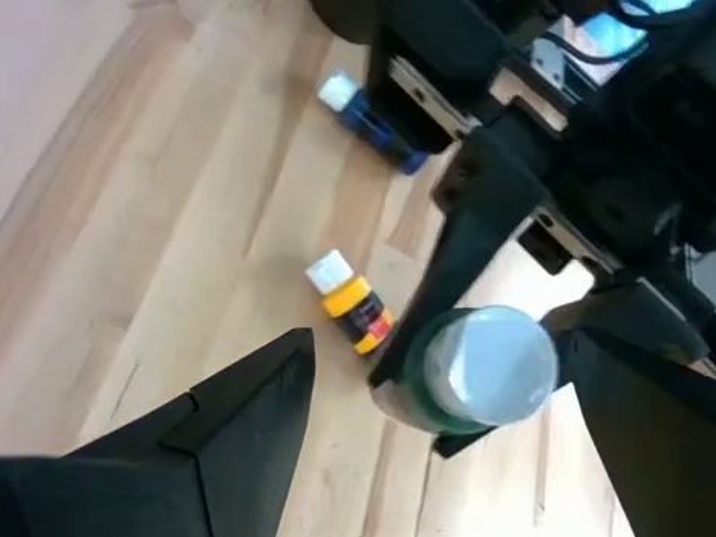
<question>Would a line sliding down from the top of the photo reach the white cap at (329,273) before the blue bottle at (340,94)?</question>
<answer>No</answer>
<question>With a gradient filter shading the upper part of the frame, which of the yellow bottle at (354,305) or the blue bottle at (340,94) receives heavier shading?</question>
<answer>The blue bottle</answer>
